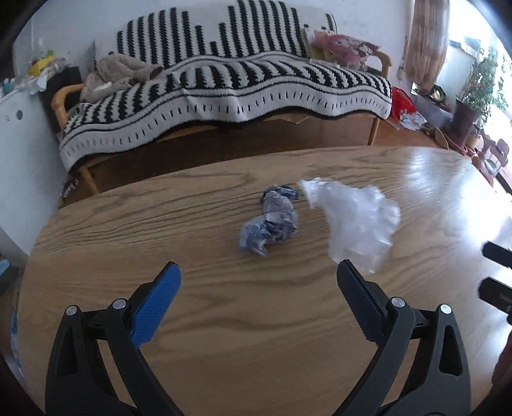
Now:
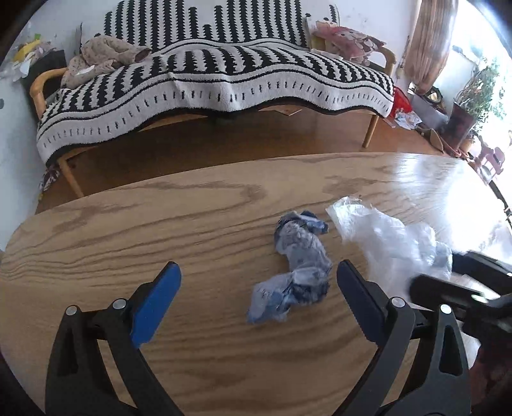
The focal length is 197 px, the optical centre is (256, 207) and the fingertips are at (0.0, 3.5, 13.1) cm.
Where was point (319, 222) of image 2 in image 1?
[292, 191]
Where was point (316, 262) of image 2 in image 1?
[285, 210]
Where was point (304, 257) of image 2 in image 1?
[276, 210]
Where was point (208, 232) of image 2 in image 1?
[212, 204]
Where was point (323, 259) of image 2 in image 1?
[289, 209]
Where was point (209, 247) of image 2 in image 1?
[213, 213]
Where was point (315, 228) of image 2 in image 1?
[288, 194]
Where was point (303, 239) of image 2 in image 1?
[277, 198]
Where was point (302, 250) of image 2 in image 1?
[276, 205]
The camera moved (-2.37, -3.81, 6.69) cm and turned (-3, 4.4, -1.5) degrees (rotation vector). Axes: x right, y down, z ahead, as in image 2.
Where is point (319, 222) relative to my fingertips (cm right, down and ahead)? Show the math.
Match in image 1: (292, 191)
Lens distortion: small
With the camera's turn undone = (292, 191) rotated by (3, -4.4, 1.5) degrees = (277, 182)
Shift in x = 277 − 319 = -42 px
Pixels from centre = 277 − 256 = 21 px
Depth = (focal length × move right − pixels from centre × move ahead) / shift = (197 × (-2.37) − 21 × 6.69) / (-42) = (-466.89 − 140.49) / (-42) = -607.38 / (-42) = 14.5 cm
Right of the camera ≈ 4.8 cm
Down from the camera ≈ 1.2 cm
From the fingertips = (right, down, depth) − fingertips = (4.8, 1.2, 14.5) − (0.0, 3.5, 13.1) = (4.8, -2.3, 1.4) cm
Would closing now pinch that exact spot? no
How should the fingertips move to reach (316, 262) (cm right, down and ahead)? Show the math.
Match in image 1: (285, 210)
Lens distortion: small
With the camera's turn undone = (285, 210) rotated by (3, -4.4, 1.5) degrees = (270, 200)
Shift in y = 200 − 262 = -62 px
Pixels from centre = 200 − 207 = -7 px
Depth = (focal length × move down − pixels from centre × move ahead) / shift = (197 × (-3.81) − (-7) × 6.69) / (-62) = (-750.57 − (-46.83)) / (-62) = -703.74 / (-62) = 11.4 cm
Right of the camera ≈ 3.6 cm
Down from the camera ≈ 3.4 cm
From the fingertips = (right, down, depth) − fingertips = (3.6, 3.4, 11.4) − (0.0, 3.5, 13.1) = (3.6, -0.1, -1.7) cm
Would closing now pinch that exact spot? maybe
